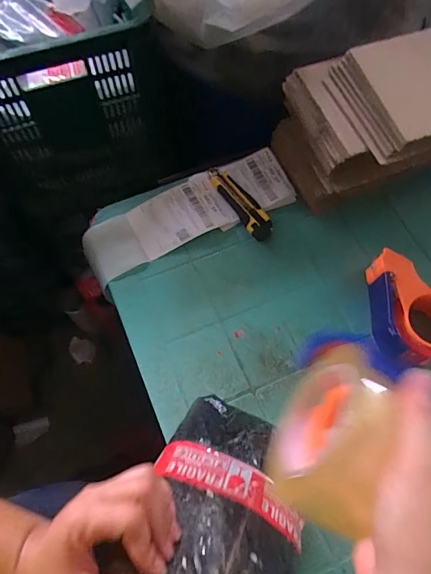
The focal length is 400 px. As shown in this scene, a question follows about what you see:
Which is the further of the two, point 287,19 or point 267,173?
point 267,173

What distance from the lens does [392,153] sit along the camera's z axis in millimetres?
478

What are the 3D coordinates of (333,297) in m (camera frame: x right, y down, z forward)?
(0.180, 0.016, 0.606)

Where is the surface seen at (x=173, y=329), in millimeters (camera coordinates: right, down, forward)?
(-62, 62, 579)

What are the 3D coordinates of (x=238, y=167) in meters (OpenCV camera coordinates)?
(0.040, -0.211, 0.709)

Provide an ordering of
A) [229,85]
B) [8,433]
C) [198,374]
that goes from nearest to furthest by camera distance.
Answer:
1. [198,374]
2. [229,85]
3. [8,433]

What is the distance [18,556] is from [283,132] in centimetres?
62.5

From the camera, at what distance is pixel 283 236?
2.147 feet

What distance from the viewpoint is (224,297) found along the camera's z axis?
1.972 ft

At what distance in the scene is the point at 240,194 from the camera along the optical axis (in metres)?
0.67

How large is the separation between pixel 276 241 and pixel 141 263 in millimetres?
221

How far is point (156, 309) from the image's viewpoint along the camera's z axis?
592 millimetres

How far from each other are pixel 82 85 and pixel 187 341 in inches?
18.09

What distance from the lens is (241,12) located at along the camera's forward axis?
54.3 centimetres

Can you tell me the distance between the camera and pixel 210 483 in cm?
34.4

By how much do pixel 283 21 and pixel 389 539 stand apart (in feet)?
2.11

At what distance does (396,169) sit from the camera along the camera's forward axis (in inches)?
23.95

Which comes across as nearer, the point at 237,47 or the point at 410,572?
the point at 410,572

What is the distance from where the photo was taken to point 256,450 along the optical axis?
0.40 meters

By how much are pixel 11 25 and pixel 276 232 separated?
672 millimetres

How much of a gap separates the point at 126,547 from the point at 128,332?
345 millimetres

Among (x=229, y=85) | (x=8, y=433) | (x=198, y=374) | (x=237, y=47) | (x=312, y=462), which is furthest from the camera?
(x=8, y=433)

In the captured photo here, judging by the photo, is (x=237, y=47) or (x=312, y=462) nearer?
(x=312, y=462)
